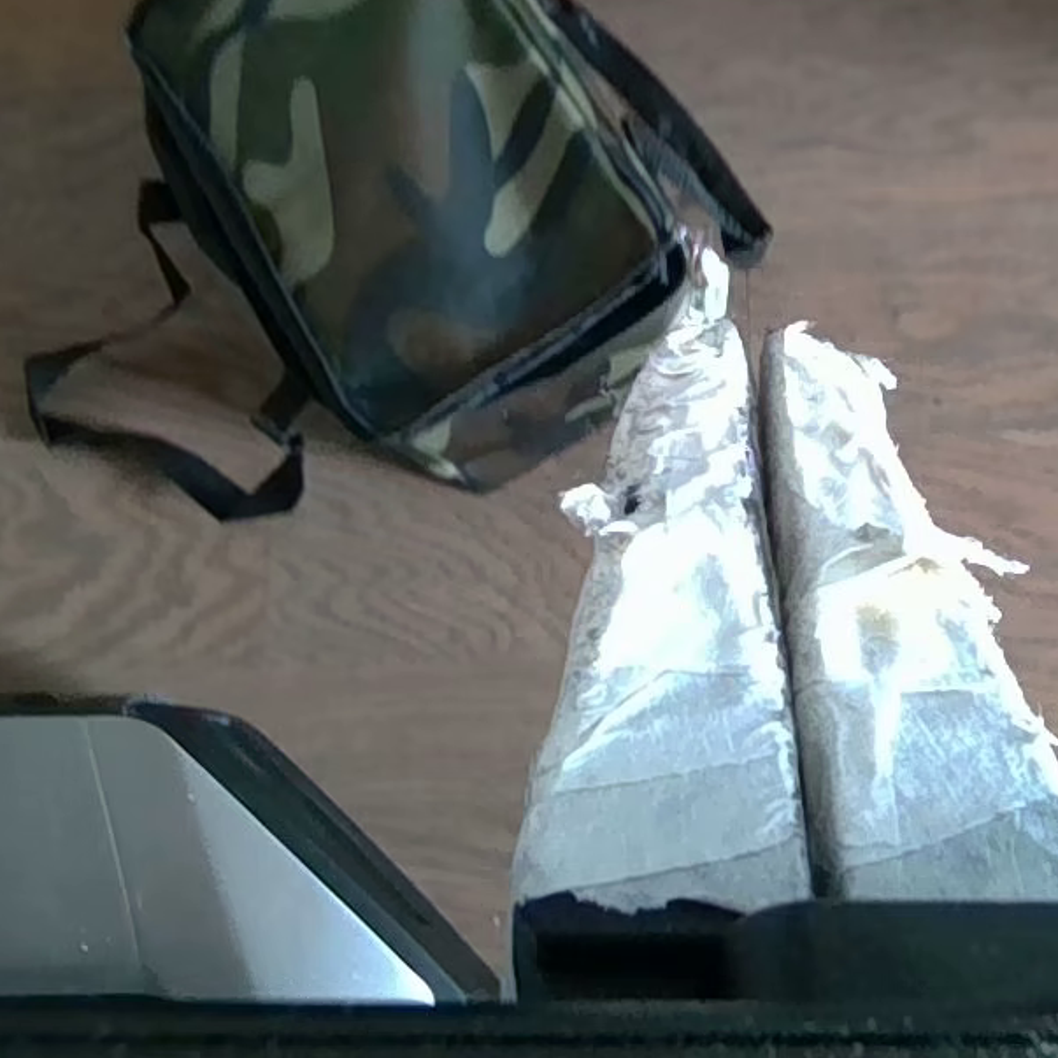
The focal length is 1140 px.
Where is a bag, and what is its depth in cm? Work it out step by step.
Pixel: (418, 139)
Edge pixels: (133, 16), (564, 446)
Size in the image = sqrt((564 - 133)^2 + (446 - 16)^2) = 609 px
Physical size ≈ 32.8 cm
Depth = focal length * physical size / size in the image = 1140 * 32.8 / 609 = 61.4 cm
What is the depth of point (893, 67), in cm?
74.5
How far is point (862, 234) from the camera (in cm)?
72.0
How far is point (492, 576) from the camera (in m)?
0.683
